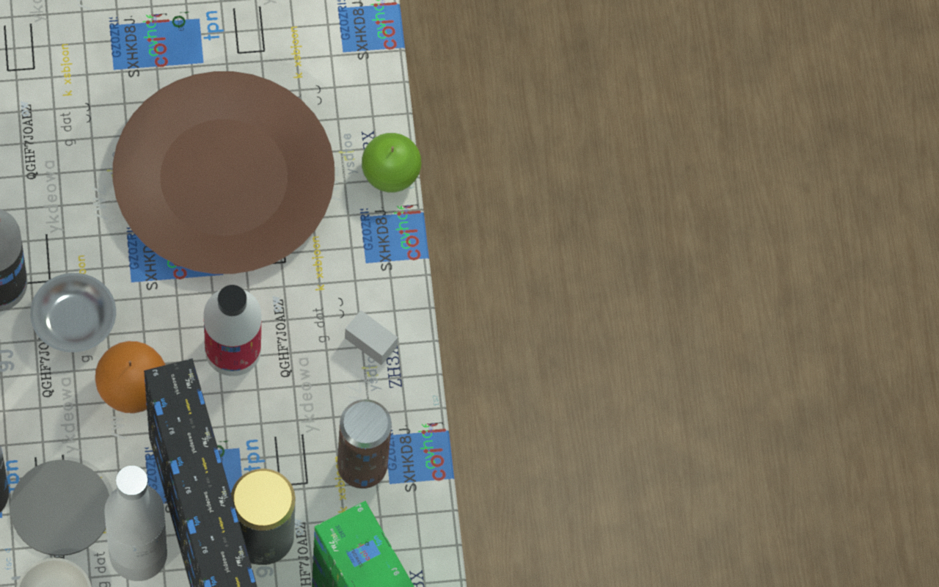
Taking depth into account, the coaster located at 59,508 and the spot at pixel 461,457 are 1.11 m apart.
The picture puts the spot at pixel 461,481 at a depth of 4.94 m.
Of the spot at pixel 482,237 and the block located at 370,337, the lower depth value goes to the block located at 370,337.
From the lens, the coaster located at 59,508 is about 3.92 m away.
